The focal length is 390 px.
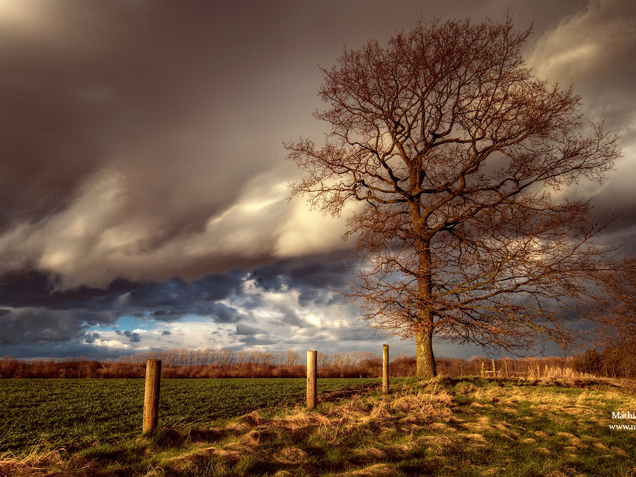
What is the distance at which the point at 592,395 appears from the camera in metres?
13.5

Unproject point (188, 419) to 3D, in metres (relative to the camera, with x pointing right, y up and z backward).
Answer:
(-2.96, -4.15, -9.00)

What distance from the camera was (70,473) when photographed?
397cm

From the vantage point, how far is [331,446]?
5.67 meters

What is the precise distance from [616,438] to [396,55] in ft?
43.3

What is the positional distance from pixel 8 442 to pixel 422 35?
15948mm

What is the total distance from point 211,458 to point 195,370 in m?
38.0

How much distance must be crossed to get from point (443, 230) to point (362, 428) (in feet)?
28.6

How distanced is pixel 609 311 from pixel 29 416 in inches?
825

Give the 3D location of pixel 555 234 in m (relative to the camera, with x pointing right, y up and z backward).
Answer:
(7.12, 0.12, -11.32)

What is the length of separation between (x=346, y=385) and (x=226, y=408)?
8.81 m

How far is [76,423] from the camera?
8.63 meters

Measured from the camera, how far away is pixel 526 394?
11.9 m

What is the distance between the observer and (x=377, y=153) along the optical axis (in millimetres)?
14775

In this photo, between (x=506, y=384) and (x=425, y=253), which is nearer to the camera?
(x=425, y=253)

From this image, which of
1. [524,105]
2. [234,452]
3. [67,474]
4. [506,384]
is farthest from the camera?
[506,384]

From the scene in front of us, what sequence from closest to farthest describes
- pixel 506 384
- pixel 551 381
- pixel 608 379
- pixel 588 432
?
1. pixel 588 432
2. pixel 506 384
3. pixel 551 381
4. pixel 608 379

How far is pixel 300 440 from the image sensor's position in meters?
5.93

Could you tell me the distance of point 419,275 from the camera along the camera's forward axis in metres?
12.8

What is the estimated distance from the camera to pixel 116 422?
8686 mm

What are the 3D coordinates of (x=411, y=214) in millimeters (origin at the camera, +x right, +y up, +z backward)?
(3548, 925, -14512)

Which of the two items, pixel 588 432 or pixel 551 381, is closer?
pixel 588 432

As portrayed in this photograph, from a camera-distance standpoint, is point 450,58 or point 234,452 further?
point 450,58
